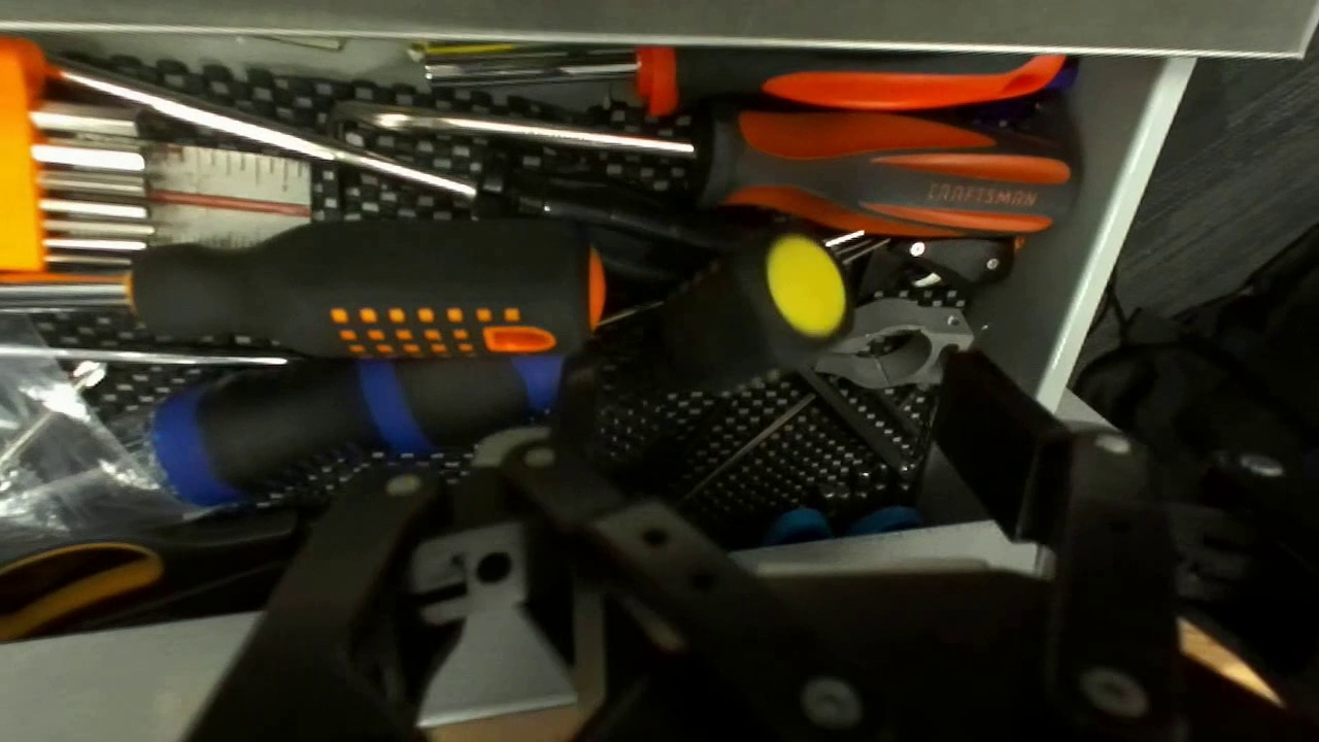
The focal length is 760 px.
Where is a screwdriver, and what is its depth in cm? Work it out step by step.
Position in the image: (858, 80)
Edge pixels: (426, 77), (1044, 86)
Size in the image = √((1044 - 426)² + (86 - 77)²) = 618 px
Real size ≈ 15.5 cm
Depth = focal length × real size / size in the image = 760 × 15.5 / 618 = 19.1 cm
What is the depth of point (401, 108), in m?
0.185
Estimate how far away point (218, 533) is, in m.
0.230
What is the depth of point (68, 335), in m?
0.190
